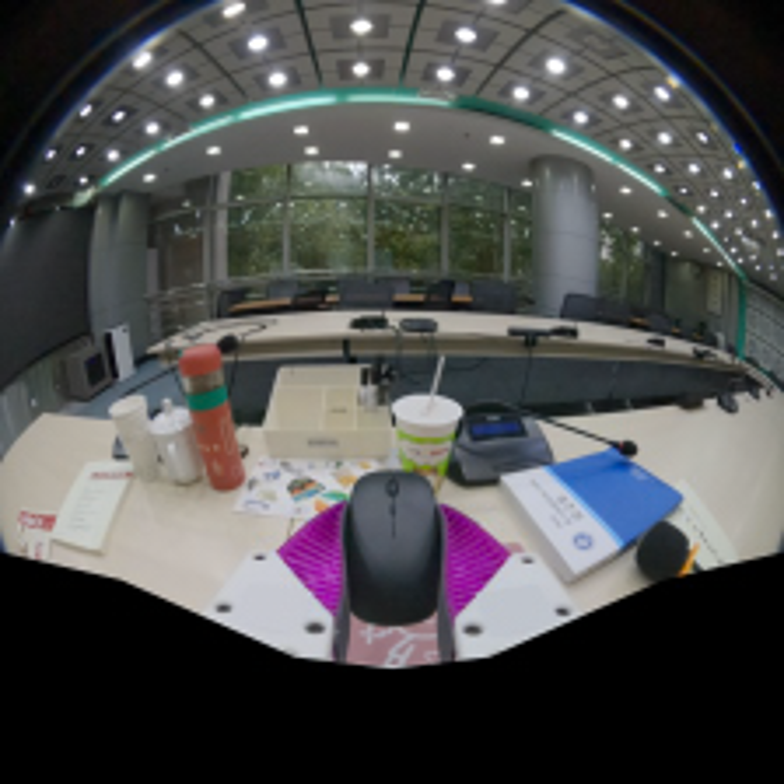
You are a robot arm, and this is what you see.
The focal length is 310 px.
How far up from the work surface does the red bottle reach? It's 21.6 centimetres tall.
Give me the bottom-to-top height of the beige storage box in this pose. Its top is 11.1 centimetres up.
